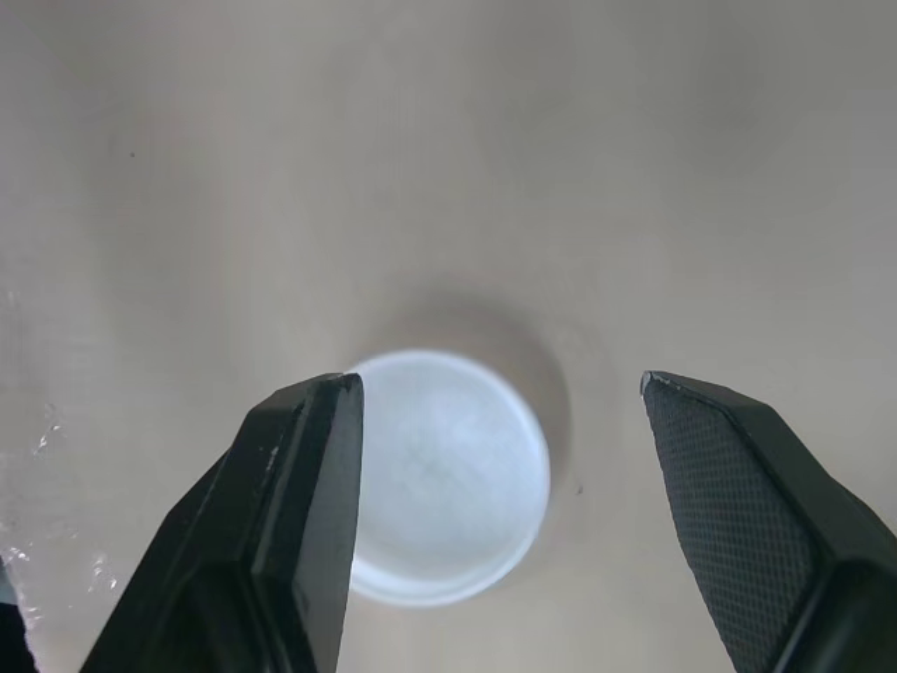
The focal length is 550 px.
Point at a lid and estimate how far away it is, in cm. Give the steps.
Position in the image: (444, 473)
Edges: (448, 353), (451, 601)
Size in the image = √((451 − 448)² + (601 − 353)²) = 248 px
Real size ≈ 6.0 cm
Distance from the camera = focal length × real size / size in the image = 550 × 6.0 / 248 = 13.3 cm
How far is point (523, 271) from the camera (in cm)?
13.6
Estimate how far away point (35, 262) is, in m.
0.144
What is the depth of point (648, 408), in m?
0.108
